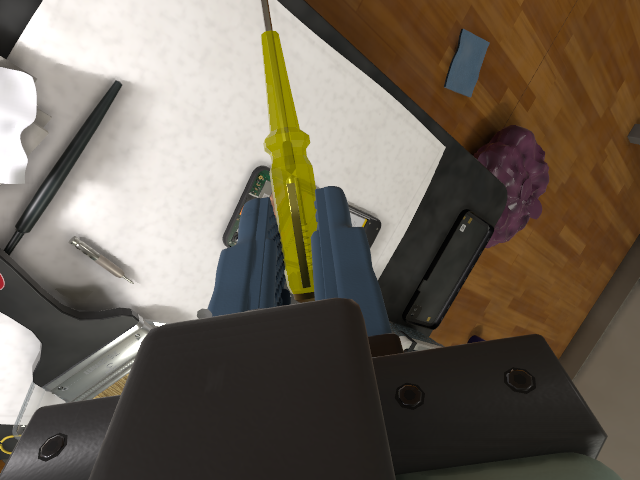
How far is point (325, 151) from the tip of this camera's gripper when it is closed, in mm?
203

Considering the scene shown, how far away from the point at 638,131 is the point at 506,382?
1483 millimetres

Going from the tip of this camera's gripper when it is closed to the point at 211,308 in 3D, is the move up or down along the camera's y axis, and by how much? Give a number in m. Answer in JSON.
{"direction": "down", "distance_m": 0.024}

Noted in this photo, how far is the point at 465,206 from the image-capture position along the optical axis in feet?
1.60

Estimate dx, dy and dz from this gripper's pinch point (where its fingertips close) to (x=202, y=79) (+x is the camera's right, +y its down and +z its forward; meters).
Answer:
(-0.071, -0.102, 0.116)

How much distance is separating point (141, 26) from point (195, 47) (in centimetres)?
3.3

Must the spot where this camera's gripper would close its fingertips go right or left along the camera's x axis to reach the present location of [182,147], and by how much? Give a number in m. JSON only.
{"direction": "left", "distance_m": 0.088}

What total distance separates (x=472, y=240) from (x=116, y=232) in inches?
16.32

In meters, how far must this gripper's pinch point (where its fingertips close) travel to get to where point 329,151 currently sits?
0.21

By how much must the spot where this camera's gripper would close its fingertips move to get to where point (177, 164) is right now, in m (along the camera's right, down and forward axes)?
(-0.093, -0.047, 0.129)

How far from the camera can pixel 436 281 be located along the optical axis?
51.4 cm

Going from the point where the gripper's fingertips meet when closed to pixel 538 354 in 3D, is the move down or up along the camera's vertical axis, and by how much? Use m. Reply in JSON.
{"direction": "down", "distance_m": 0.026}

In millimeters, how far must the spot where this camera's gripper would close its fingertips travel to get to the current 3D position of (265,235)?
30

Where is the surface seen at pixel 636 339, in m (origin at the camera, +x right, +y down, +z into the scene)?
(1.176, 0.370, 1.504)

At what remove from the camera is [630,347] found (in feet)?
4.95

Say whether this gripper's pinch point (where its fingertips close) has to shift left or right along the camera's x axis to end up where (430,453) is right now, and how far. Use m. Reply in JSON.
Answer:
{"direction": "right", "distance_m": 0.024}

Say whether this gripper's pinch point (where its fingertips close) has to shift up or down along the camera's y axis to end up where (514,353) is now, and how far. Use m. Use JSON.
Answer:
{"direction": "down", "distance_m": 0.026}

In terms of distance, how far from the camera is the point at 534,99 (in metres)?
0.90

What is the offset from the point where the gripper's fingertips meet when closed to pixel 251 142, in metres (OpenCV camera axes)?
(-0.044, -0.068, 0.152)

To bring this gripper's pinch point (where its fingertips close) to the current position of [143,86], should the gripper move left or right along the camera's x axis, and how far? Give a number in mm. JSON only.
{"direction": "left", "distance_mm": 104}
